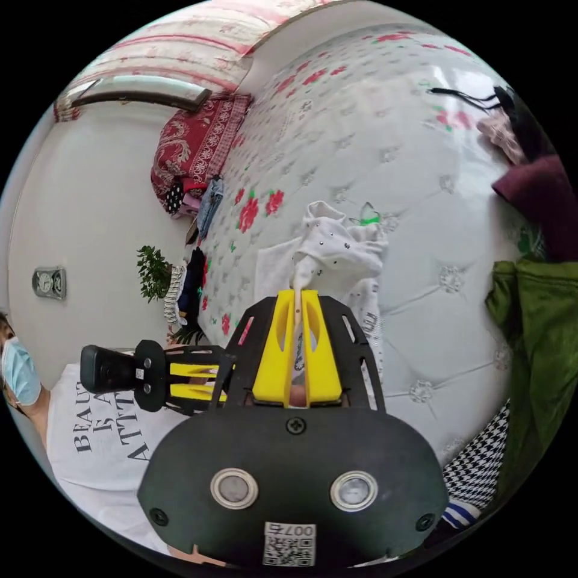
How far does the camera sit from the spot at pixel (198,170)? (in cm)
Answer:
Approximately 114.1 cm
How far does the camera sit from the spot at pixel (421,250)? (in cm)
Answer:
Approximately 21.4 cm
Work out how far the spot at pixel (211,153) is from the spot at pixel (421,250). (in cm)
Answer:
Approximately 182.3 cm
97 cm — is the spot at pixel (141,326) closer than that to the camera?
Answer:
No
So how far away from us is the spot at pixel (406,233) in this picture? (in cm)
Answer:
Approximately 23.1 cm
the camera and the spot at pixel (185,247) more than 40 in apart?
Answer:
Yes
